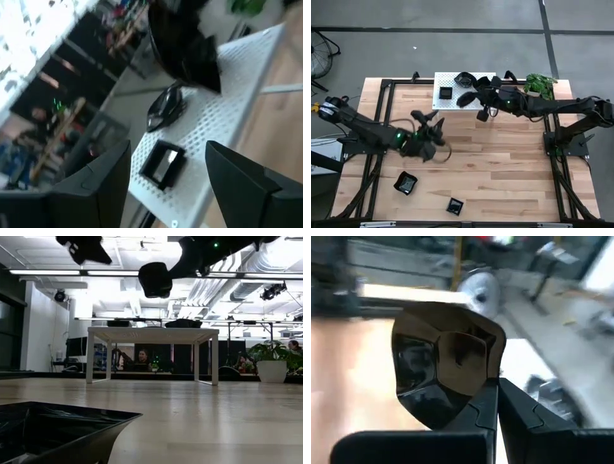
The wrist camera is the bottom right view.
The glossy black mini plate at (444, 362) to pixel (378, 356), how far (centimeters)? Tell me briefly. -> Around 35.1 cm, point to point.
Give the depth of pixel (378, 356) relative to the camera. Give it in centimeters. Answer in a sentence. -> It's about 45.6 cm away.
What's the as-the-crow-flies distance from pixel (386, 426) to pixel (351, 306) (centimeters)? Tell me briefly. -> Just about 32.6 cm.
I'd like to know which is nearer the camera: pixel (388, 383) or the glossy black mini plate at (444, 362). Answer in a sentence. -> The closer one is the glossy black mini plate at (444, 362).
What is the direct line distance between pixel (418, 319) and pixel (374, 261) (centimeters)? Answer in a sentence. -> I get 309.9 cm.
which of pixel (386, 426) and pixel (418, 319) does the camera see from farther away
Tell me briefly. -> Farther: pixel (386, 426)
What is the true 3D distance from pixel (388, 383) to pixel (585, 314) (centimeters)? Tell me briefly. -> Around 389.8 cm.
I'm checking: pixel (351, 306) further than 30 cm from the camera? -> yes
